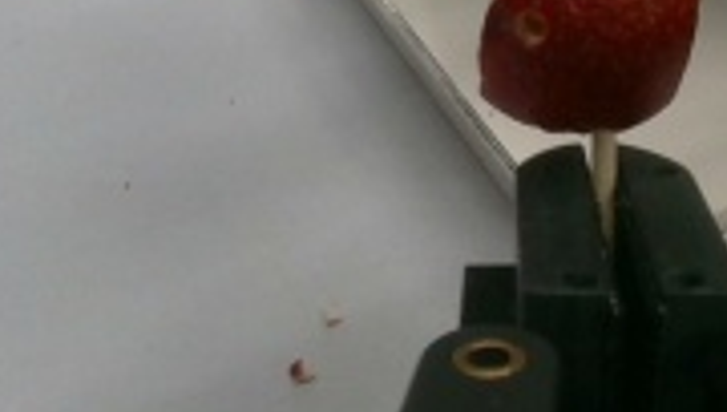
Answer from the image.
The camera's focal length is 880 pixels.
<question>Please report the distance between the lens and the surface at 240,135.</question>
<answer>Approximately 6.8 in.</answer>
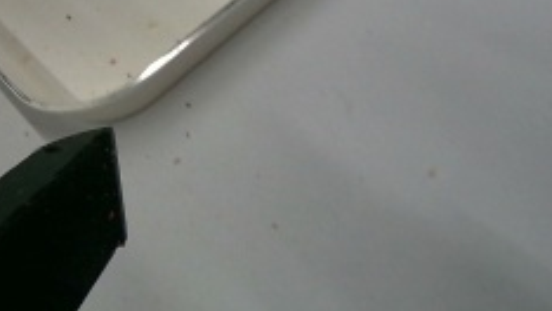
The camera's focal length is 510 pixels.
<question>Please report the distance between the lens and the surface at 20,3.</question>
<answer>Approximately 8.5 in.</answer>
